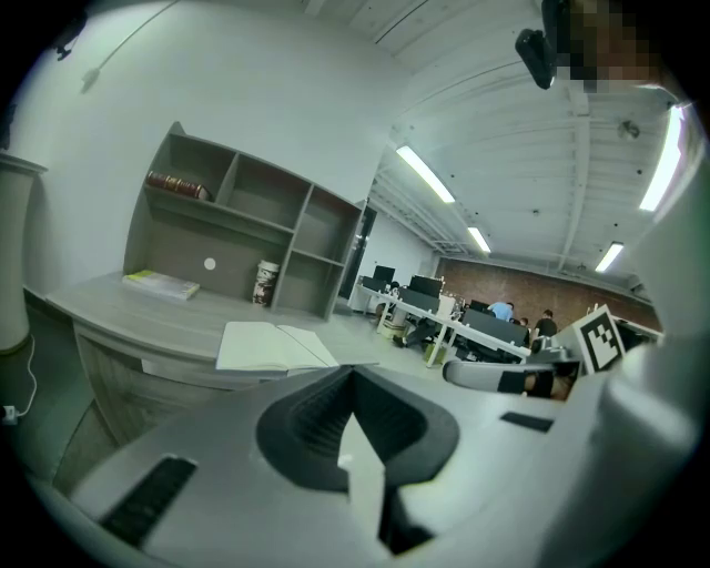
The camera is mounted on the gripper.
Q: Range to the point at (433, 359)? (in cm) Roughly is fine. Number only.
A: 220
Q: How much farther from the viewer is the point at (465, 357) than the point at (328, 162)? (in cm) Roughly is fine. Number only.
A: 212
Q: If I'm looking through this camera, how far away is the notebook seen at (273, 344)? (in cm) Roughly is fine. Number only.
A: 39
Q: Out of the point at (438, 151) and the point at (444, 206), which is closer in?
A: point at (438, 151)
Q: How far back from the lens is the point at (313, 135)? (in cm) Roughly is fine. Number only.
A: 65
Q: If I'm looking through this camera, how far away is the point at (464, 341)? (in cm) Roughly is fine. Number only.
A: 295
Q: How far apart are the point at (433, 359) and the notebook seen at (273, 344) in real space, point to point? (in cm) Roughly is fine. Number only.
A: 246
